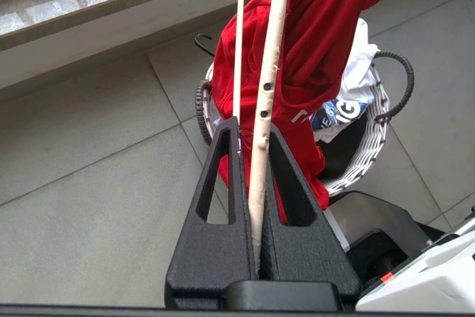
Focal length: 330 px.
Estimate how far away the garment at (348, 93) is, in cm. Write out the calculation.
Actual size ≈ 21.8 cm
Edge pixels: (325, 142), (373, 44)
Apparent size = sqrt((373 - 325)^2 + (142 - 44)^2) = 109 px
Depth = focal length * actual size / apparent size = 330 * 21.8 / 109 = 66.0 cm
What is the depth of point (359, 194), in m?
0.71
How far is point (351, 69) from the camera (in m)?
0.65
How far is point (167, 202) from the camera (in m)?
0.88
